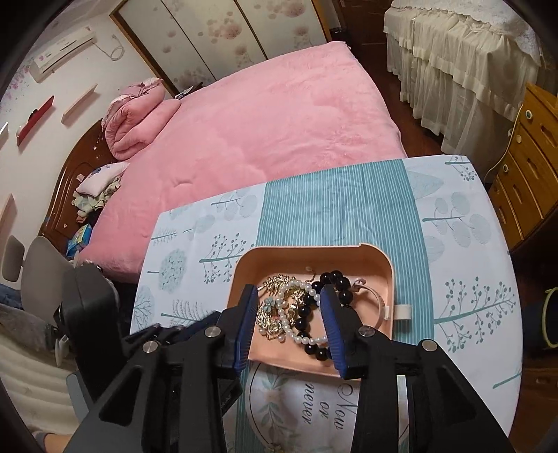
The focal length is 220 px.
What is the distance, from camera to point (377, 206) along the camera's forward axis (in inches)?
10.69

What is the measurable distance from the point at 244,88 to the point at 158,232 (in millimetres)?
1083

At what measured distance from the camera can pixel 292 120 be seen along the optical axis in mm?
655

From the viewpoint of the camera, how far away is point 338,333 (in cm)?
8.2

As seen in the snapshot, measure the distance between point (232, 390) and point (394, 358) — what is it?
3.90 inches

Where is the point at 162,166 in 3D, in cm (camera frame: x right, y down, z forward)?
(-63.8, -37.4, 90.5)

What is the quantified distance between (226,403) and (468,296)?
26.3cm

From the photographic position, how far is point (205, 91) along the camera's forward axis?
138.3 centimetres

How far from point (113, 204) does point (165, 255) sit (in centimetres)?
108.3

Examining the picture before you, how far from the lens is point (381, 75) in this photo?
5.191 feet

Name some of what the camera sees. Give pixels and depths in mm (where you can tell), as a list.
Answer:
- pink tray [387,265]: 193 mm
- black bead bracelet [336,277]
- pearl bracelet [296,332]
- dark bin [547,317]
- flower clip [269,306]: 249 mm
- grey chair [38,271]

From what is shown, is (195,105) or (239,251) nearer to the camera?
(239,251)

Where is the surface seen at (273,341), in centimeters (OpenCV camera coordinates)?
(-1.8, 12.3, 23.9)

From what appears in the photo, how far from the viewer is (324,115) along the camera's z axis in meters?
0.609

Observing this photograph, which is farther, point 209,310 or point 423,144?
point 423,144

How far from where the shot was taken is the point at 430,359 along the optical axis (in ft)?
0.190

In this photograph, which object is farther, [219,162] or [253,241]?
[219,162]

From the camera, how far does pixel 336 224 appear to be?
0.928ft
